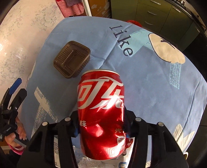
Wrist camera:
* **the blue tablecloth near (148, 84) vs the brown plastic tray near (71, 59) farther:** brown plastic tray
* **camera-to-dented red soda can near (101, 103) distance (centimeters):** 7.6
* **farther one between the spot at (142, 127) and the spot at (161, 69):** spot at (161, 69)
